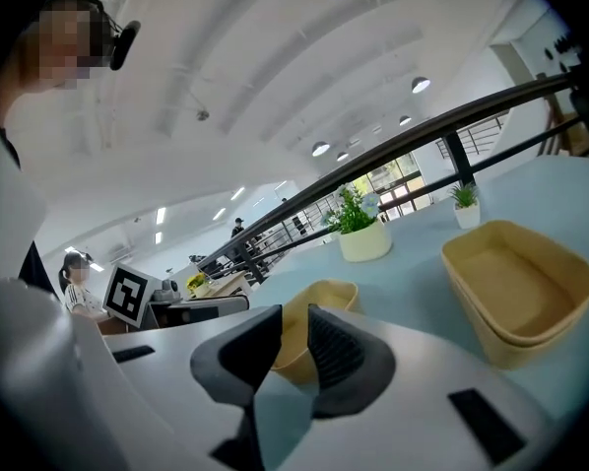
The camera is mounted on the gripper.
Prompt: I need to know if the surface at (338, 133) is closer than 10 m to the camera. Answer yes or no.
Response: yes

Prompt: The surface at (327, 284) and the surface at (388, 181): which one is nearer to the camera?
Response: the surface at (327, 284)

Prompt: Check whether the surface at (293, 282) lies at a greater depth than the surface at (322, 136). Answer yes or no.
Response: no

Prompt: i need the depth for the surface at (304, 121)
(in metres) Round it.
Response: 4.0 m

Prompt: What is the direct line distance between the surface at (388, 181) and the surface at (187, 317) in metres? Round it.
Response: 7.2 m

Prompt: What's the straight distance from the surface at (322, 136) over to the surface at (304, 121) in metres? Round it.
Response: 1.2 m

Prompt: Does the gap between the lens and the surface at (187, 317) exceed 0.09 m? Answer yes or no.
Response: yes

